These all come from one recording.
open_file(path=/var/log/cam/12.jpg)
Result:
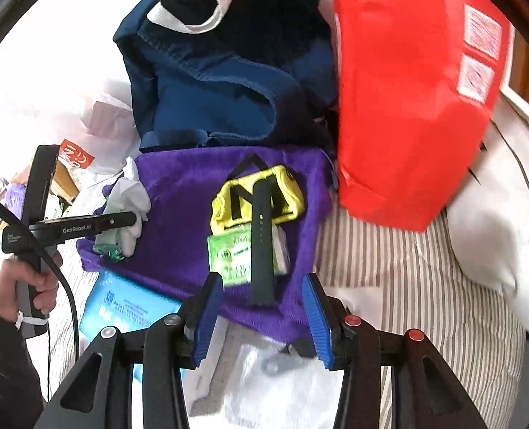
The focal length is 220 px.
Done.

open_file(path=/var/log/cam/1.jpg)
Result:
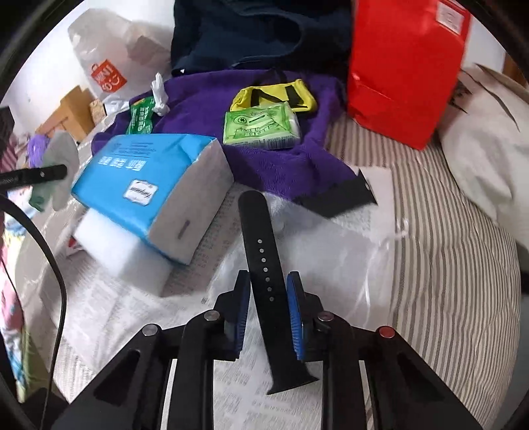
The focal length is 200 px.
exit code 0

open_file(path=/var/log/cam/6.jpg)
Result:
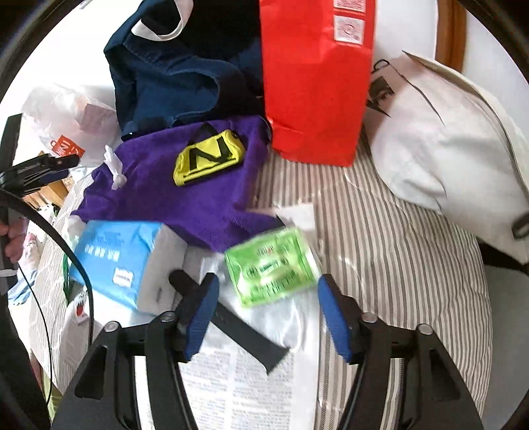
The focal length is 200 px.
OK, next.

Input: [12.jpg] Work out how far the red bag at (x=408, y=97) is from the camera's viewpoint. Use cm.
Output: Around 10.5 centimeters
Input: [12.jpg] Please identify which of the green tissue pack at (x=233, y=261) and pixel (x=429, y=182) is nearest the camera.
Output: Pixel (x=429, y=182)
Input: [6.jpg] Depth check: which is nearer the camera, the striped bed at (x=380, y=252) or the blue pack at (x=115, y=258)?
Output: The blue pack
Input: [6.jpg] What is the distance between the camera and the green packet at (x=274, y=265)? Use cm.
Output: Around 16.8 centimeters
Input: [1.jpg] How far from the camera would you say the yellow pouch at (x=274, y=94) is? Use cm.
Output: Around 23.0 centimeters
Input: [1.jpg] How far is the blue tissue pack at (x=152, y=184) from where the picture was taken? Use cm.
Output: Around 11.1 centimeters
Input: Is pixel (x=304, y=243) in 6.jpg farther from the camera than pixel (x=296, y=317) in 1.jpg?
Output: Yes
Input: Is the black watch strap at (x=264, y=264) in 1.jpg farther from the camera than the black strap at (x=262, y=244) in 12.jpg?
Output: No
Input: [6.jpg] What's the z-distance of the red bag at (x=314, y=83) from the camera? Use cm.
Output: Around 16.5 centimeters
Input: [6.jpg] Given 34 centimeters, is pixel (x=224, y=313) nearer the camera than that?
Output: Yes
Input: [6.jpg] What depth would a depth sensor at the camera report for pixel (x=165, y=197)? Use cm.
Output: Around 26.5 centimeters
